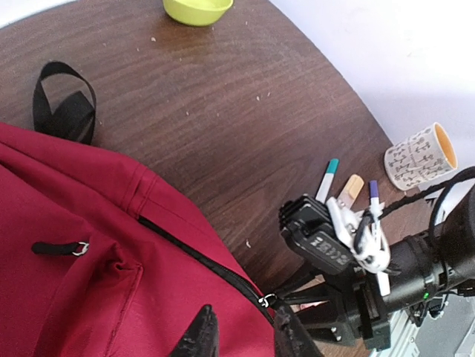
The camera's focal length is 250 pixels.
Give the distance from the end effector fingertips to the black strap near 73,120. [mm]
200 mm
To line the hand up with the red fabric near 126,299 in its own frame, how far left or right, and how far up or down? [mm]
Left: 88 mm and down: 54 mm
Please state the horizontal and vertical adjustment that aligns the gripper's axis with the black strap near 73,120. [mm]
Left: 148 mm and up: 65 mm
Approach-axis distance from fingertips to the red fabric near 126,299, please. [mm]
46 mm
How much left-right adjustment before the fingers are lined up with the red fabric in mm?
Left: 88 mm
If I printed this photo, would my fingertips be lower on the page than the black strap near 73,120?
Yes
